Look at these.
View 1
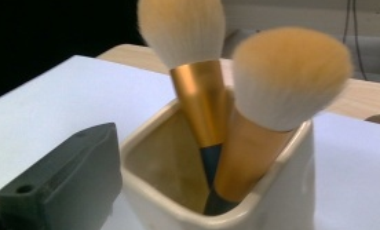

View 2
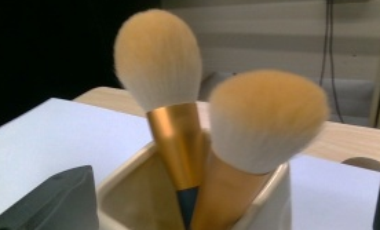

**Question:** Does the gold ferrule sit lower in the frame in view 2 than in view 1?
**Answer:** Yes

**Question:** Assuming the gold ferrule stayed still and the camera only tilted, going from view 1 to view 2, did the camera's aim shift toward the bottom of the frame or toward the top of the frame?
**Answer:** Toward the top of the frame

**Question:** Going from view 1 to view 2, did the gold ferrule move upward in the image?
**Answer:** No

